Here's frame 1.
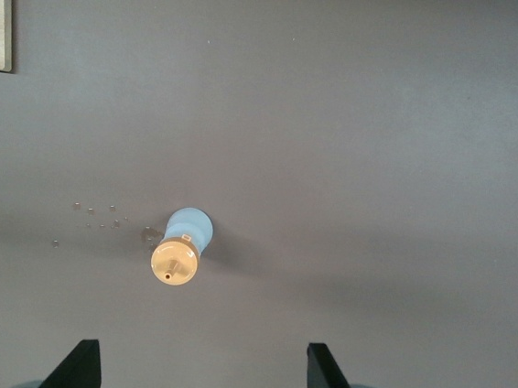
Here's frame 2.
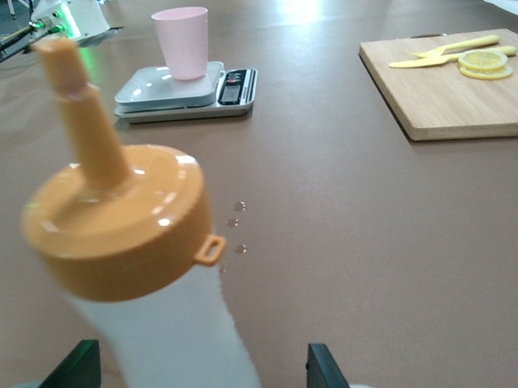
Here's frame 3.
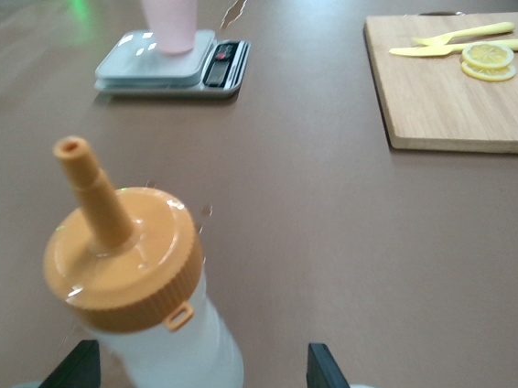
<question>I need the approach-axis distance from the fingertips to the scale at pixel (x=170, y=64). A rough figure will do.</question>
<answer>14 in</answer>
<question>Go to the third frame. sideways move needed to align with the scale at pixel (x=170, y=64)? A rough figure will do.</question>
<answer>3 in left</answer>
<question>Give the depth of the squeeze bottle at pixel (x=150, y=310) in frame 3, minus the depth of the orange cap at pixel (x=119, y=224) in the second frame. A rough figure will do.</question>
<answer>1 in</answer>
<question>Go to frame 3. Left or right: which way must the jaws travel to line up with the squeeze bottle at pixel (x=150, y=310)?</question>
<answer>left</answer>
